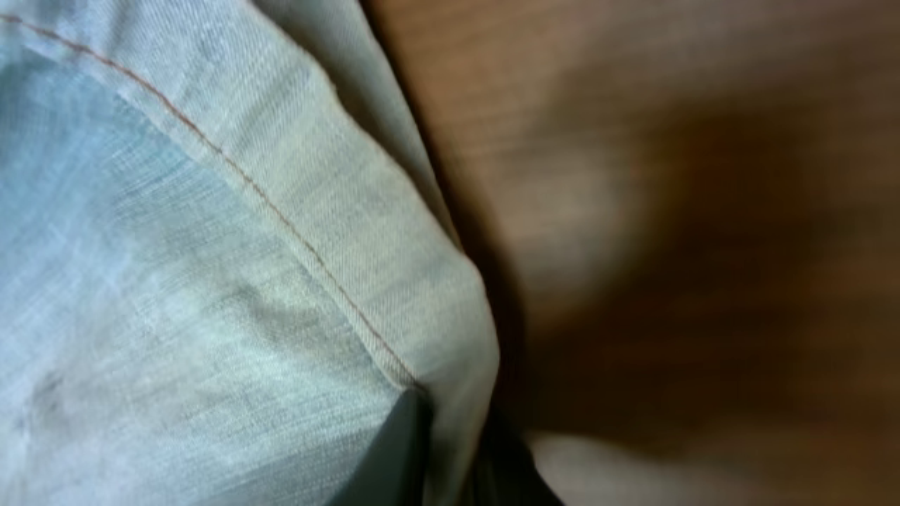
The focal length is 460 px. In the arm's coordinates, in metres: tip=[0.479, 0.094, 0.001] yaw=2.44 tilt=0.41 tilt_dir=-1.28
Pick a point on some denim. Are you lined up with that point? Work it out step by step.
Denim: pixel (242, 290)
Going straight down, the gripper lands at: (459, 397)
Gap right in the image ~ -0.056 m
Gap up in the image ~ 0.020 m
Image right, in the arm's axes = (cos(yaw), sin(yaw)) = (cos(2.44), sin(2.44)) = (-0.764, 0.645)
Image up, in the arm's axes = (-sin(yaw), cos(yaw)) = (-0.645, -0.764)
Move = gap right * image right + gap up * image up = -0.056 * (-0.764, 0.645) + 0.020 * (-0.645, -0.764) = (0.030, -0.051) m
Target = tip + move = (0.479, 0.094) + (0.030, -0.051) = (0.509, 0.043) m
Distance to move = sqrt(0.030**2 + (-0.051)**2) = 0.059 m
Lined up (within 0.02 m)? 0.059 >= 0.02, so no
